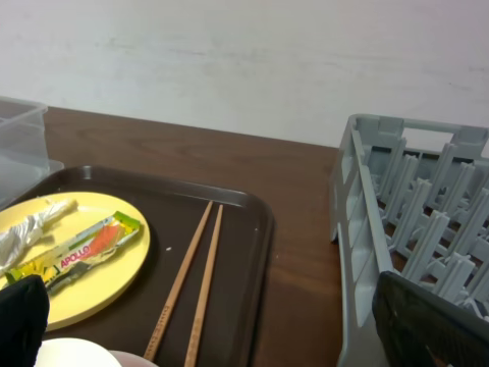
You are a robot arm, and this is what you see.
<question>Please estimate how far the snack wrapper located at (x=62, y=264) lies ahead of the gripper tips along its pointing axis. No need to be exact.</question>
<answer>About 18 centimetres</answer>
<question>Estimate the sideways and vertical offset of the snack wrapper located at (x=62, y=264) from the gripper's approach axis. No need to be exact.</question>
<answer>14 centimetres to the left, then 13 centimetres down</answer>
